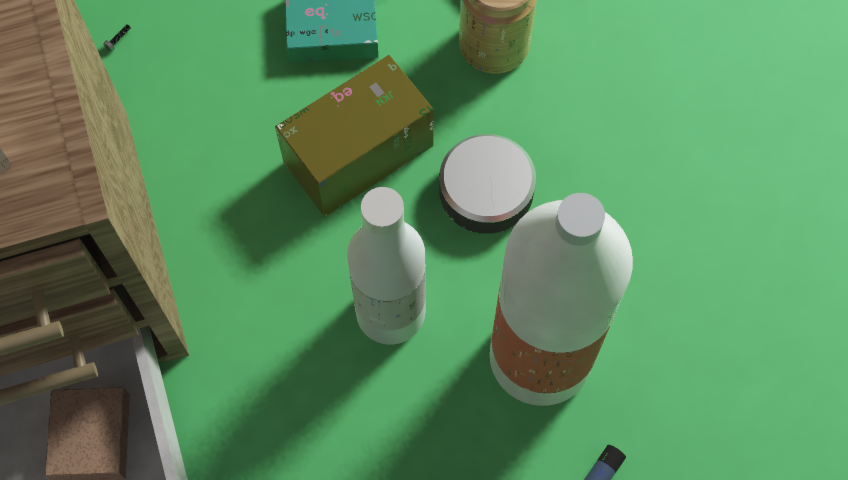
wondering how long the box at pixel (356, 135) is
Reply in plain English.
The real-world length of the box at pixel (356, 135) comes to approximately 135 millimeters.
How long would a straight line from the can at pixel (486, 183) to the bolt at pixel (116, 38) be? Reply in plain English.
As the crow flies, the can at pixel (486, 183) to the bolt at pixel (116, 38) is 379 millimeters.
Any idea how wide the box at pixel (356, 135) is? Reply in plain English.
Side to side, the width of the box at pixel (356, 135) is about 92 millimeters.
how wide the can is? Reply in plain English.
A grasp on the can requires a jaw opening of about 84 millimeters.
